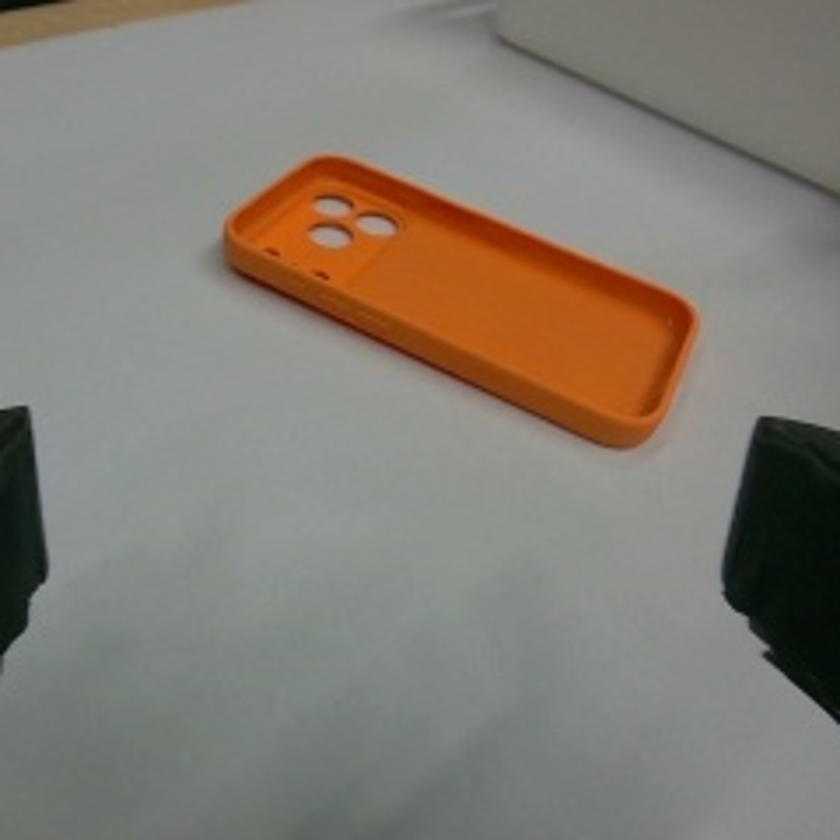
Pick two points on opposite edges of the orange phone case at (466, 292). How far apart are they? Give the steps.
Actual size ≈ 15.5 cm
Opposite edges: (256, 199), (672, 384)
Apparent size = √((672 - 256)² + (384 - 199)²) = 455 px
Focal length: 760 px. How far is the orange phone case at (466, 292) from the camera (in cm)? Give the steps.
Distance = focal length · actual size / apparent size = 760 · 15.5 / 455 = 25.9 cm
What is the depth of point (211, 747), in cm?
15.4
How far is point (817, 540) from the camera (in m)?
0.08
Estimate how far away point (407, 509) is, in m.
0.20
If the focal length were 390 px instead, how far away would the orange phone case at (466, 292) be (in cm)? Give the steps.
Distance = focal length · actual size / apparent size = 390 · 15.5 / 455 = 13.3 cm
